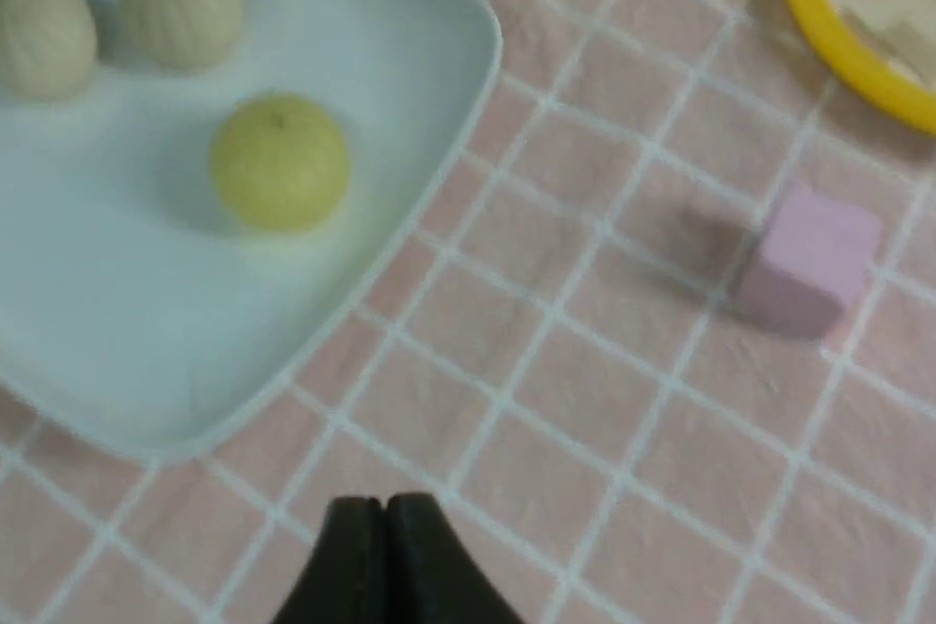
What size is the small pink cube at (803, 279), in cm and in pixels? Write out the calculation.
Actual size ~ 5.1 cm
Opposite edges: (778, 331), (842, 202)
Size in the image = sqrt((842 - 778)**2 + (331 - 202)**2) = 144 px
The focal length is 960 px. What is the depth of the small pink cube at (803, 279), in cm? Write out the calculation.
Distance from the camera = focal length * actual size / size in the image = 960 * 5.1 / 144 = 34.0 cm
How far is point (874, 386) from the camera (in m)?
0.35
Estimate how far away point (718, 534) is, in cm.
33.8
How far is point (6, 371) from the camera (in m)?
0.37
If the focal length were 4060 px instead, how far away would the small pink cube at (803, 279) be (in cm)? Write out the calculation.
Distance from the camera = focal length * actual size / size in the image = 4060 * 5.1 / 144 = 143.8 cm
